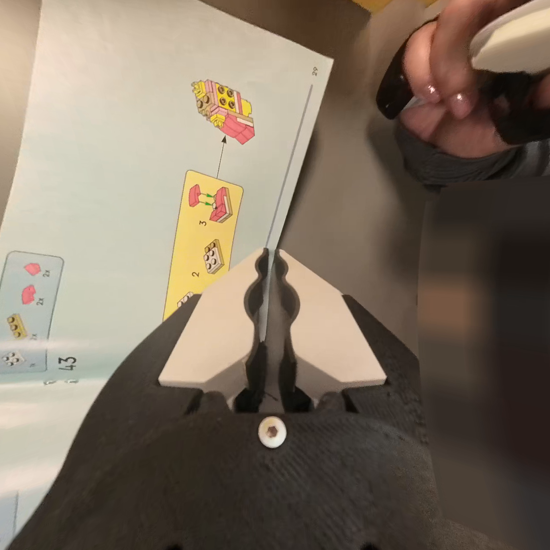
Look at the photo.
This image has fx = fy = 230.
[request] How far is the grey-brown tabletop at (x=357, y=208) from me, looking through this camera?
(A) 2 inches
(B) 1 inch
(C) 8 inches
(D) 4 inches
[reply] (C)
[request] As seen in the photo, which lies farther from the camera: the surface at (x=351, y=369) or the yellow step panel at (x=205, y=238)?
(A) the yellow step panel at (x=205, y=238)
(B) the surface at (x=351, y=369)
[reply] (A)
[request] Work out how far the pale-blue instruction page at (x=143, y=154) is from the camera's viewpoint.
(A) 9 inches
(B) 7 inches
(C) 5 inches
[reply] (C)
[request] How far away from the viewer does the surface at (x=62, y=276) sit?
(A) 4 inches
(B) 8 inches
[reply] (A)
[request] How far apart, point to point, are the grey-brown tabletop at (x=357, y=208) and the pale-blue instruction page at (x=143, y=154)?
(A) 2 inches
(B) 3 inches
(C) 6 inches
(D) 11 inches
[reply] (C)
